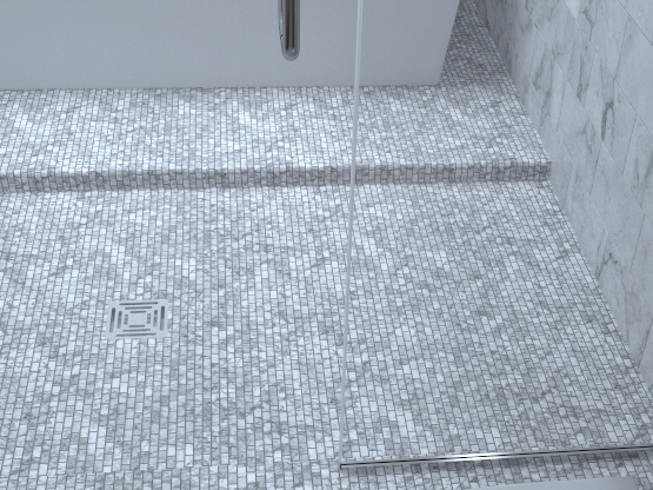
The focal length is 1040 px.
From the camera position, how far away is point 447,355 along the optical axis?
3801 millimetres

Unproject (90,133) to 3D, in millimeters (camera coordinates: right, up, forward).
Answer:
(-907, 425, 4086)

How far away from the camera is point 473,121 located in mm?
4529

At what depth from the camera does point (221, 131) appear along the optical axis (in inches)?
164

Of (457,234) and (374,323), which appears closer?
(374,323)

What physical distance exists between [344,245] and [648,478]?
6.79 feet

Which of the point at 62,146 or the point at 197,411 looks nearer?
the point at 197,411

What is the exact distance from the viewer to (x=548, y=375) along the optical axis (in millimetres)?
3968

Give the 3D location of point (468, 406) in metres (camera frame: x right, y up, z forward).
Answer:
(0.52, -0.59, 3.76)

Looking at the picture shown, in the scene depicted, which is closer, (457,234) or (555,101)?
(457,234)

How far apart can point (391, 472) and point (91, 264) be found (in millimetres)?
1964

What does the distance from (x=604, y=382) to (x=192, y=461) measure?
1705 mm

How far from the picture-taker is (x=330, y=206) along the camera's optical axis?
4.05 metres

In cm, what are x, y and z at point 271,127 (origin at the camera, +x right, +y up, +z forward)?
(-22, 47, 424)

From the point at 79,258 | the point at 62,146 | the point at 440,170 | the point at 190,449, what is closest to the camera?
the point at 190,449

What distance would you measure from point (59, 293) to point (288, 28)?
7.87ft

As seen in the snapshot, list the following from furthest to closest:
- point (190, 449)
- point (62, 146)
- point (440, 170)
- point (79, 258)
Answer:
point (440, 170) > point (62, 146) > point (79, 258) > point (190, 449)

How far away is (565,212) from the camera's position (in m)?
4.40

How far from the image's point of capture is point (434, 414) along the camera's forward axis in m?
3.69

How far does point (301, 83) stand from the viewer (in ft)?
14.7

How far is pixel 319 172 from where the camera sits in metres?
4.12

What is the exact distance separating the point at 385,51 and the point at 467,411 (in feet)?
5.48

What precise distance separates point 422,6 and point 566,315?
4.91 ft
